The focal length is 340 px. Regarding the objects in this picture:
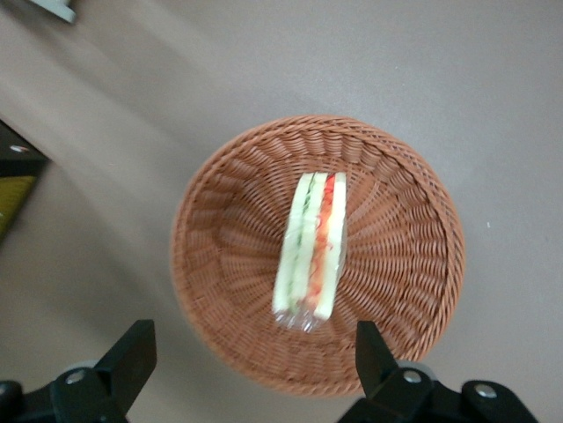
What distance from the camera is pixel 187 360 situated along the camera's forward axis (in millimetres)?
441

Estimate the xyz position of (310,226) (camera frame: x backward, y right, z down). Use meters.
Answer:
(-0.309, 0.024, 0.009)

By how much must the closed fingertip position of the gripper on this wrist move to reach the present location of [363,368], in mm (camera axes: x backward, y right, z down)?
(31, 43, 7)

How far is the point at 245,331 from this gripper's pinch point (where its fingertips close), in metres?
0.247

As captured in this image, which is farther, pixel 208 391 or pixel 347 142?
pixel 208 391

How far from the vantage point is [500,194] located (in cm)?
36.1

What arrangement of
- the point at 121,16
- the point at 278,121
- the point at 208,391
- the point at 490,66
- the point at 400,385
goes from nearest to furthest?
the point at 400,385 < the point at 278,121 < the point at 490,66 < the point at 121,16 < the point at 208,391

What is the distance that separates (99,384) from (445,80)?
0.382m

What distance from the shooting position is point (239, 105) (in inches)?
14.88

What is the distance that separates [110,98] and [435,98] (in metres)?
0.362

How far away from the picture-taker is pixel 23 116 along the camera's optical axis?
0.410m

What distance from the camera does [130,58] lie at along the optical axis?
38.3 cm

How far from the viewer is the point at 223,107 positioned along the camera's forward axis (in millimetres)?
380

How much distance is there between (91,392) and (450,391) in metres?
0.107

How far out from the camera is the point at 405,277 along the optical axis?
1.217ft

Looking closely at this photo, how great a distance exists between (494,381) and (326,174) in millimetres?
313

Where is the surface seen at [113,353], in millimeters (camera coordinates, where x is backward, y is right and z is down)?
(-119, -60, 48)

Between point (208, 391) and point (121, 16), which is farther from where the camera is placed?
point (208, 391)

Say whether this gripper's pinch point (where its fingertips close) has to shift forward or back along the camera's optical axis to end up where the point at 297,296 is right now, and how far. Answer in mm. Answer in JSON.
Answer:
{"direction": "forward", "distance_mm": 109}

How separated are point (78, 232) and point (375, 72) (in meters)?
0.400

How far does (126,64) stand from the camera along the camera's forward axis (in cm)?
38.5

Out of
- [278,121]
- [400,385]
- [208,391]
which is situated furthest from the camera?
[208,391]

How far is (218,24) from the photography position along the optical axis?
36.6 cm

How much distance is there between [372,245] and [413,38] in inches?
8.52

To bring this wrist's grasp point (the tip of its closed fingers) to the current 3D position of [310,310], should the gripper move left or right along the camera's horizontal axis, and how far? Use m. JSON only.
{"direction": "right", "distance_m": 0.033}

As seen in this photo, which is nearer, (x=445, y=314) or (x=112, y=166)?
(x=445, y=314)

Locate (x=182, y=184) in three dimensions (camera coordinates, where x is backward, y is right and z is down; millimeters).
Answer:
(-401, -119, -37)
